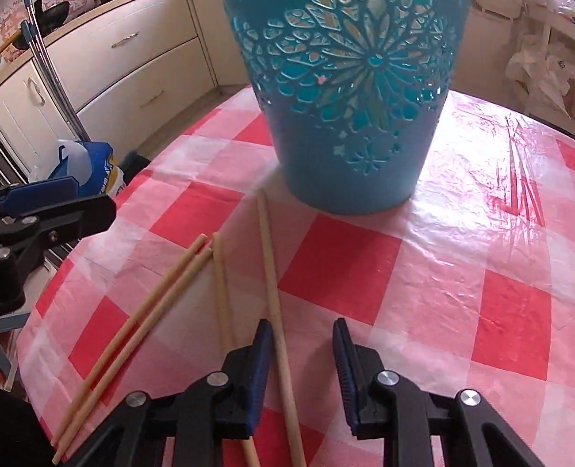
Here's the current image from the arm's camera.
Q1. Figure out whether pixel <482, 364> or pixel <136, 123> is nearer the camera.
a) pixel <482, 364> b) pixel <136, 123>
A1. a)

Q2. Estimate the true distance between pixel <360, 234> and the teal cut-out basket @ <346, 98>.
a) 6.5 in b) 13.0 in c) 1.6 in d) 3.2 in
A2. d)

Q3. The teal cut-out basket @ <346, 98> is how far from the camera?
a) 6.9 in b) 4.1 in
A3. b)

Q4. Quick one: depth of pixel <268, 172>?
a) 8.1 in b) 4.7 in
A4. a)

